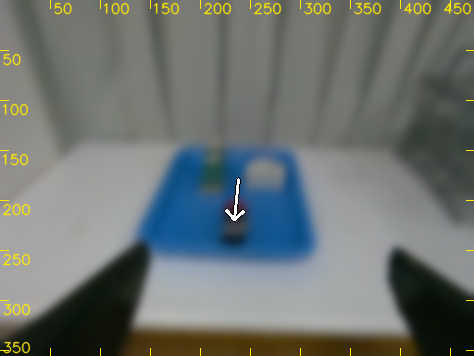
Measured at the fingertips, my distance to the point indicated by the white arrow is 356 millimeters.
